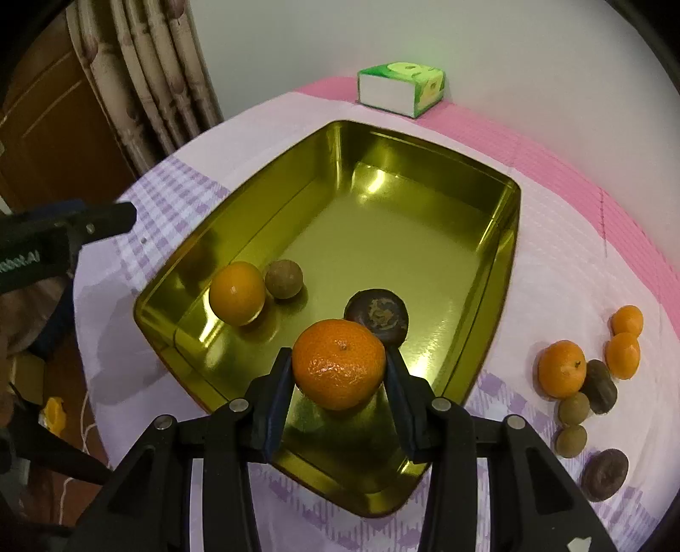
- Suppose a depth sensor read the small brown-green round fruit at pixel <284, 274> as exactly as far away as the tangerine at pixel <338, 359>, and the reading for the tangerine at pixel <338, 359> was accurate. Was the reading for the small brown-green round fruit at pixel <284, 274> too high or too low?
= too low
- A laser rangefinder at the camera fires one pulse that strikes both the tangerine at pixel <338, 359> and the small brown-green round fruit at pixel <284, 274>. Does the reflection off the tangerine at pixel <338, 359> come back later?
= no
